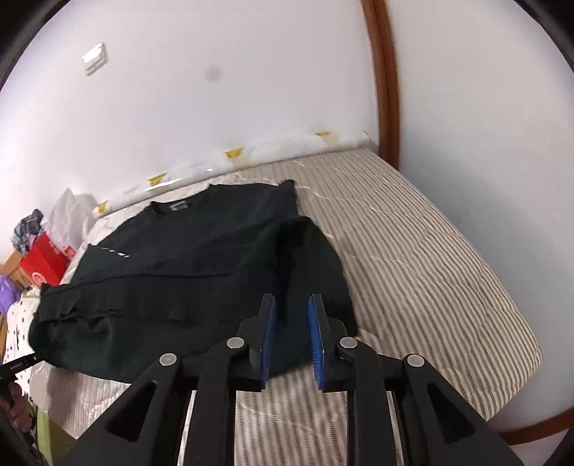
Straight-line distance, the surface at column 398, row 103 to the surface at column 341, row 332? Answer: It's about 0.639 metres.
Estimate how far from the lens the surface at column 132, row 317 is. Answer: About 0.218 metres.
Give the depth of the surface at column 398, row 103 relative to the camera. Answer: Roughly 0.480 metres from the viewpoint.
